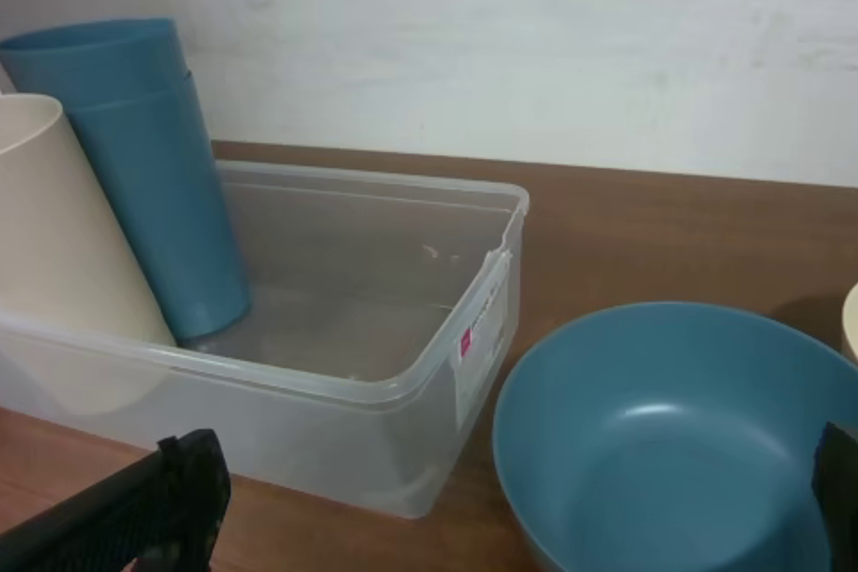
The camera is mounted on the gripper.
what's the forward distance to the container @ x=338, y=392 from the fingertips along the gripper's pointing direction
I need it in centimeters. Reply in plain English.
10.9 cm in the pointing direction.

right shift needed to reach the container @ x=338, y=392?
no

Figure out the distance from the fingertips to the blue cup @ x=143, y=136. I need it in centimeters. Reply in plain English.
It's 32.2 cm.

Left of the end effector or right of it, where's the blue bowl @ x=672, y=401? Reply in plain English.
I'm going with right.

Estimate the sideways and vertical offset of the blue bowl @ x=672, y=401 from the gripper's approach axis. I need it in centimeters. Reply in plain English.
You'd move 8.9 cm to the right and 13.4 cm down.

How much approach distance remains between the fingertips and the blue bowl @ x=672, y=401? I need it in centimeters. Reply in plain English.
It's 17.9 cm.

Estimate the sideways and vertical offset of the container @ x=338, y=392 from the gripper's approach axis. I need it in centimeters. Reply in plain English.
The alignment correction needed for the container @ x=338, y=392 in gripper coordinates is 6.5 cm to the left and 7.3 cm down.

